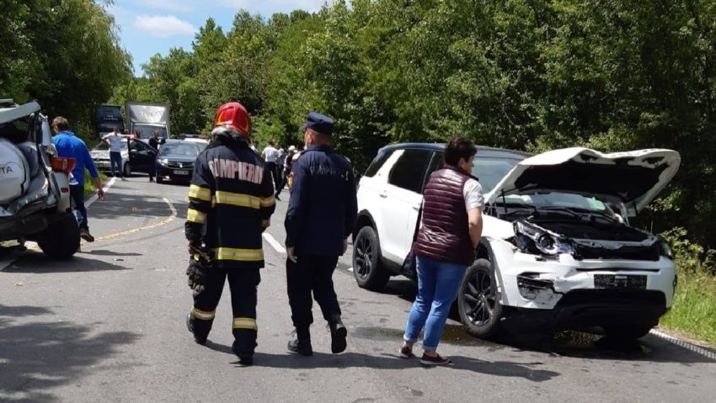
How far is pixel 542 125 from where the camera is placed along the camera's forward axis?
1830cm

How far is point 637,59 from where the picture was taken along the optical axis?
46.5ft

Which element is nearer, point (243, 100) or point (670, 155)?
point (670, 155)

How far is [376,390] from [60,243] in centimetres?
633

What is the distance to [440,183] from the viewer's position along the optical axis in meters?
6.15

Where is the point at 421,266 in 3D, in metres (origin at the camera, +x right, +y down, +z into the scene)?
(0.49, 0.50, 6.23)

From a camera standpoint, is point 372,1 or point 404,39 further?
point 372,1

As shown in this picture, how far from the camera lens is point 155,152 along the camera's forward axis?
32.4 metres

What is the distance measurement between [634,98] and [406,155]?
7.05 m

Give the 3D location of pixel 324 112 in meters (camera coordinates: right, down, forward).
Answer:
(-1.50, -4.03, 36.19)

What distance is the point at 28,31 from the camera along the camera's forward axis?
2470 centimetres

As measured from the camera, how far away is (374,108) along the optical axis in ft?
113

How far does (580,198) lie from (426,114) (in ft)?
52.2

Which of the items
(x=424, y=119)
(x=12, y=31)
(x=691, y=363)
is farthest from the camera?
(x=424, y=119)

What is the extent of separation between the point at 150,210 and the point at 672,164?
13.7 m

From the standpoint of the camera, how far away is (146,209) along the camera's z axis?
61.6 ft

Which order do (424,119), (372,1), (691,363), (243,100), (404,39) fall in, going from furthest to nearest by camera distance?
(243,100), (372,1), (404,39), (424,119), (691,363)

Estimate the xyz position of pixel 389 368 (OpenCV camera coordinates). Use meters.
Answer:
(0.24, 1.27, 6.09)

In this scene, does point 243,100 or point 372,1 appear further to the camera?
point 243,100

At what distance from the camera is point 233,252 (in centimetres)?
588

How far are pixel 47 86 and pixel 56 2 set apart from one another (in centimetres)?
459

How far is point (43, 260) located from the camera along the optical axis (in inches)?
413

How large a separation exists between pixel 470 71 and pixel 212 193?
15520 mm
